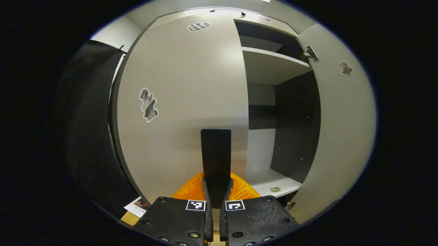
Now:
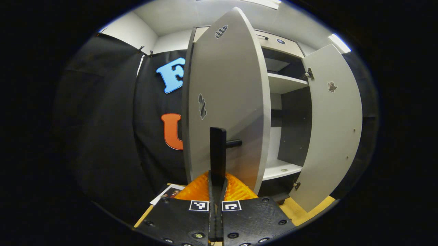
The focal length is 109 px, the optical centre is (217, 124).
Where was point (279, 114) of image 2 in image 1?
[272, 113]
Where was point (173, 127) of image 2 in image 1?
hidden
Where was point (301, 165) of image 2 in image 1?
[301, 179]
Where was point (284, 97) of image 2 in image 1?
[278, 89]
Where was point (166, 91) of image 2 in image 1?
hidden
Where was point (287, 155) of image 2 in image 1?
[282, 166]
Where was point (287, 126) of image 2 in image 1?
[284, 127]
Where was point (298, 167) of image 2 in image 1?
[295, 185]
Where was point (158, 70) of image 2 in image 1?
hidden
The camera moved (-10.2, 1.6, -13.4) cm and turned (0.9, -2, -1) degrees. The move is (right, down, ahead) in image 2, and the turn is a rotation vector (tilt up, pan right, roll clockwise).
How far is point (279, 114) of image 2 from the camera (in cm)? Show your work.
Same point in image 1: (272, 113)
Lens distortion: too large to triangulate
Depth ≈ 56.6 cm
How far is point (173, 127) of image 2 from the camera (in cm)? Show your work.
Same point in image 1: hidden, so can't triangulate
Depth ≈ 73.7 cm
